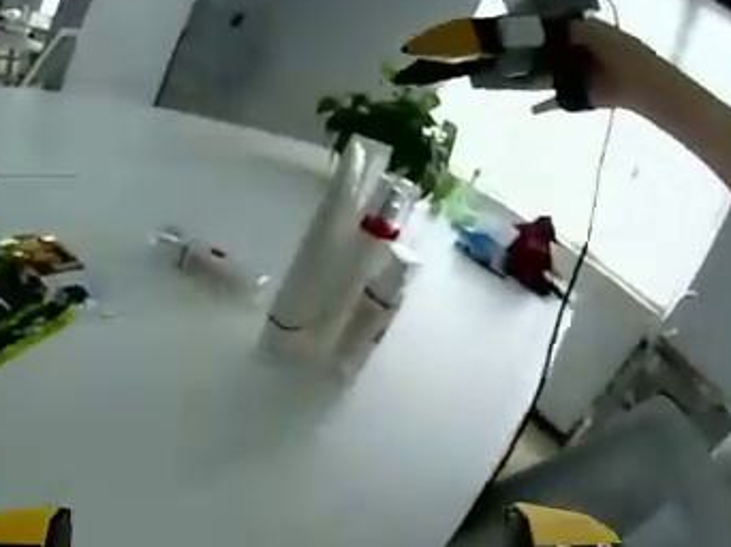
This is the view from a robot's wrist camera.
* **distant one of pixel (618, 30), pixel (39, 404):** pixel (618, 30)
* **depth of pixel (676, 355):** 1733 mm
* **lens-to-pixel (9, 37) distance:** 1743 mm
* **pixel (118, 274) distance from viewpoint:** 350 mm
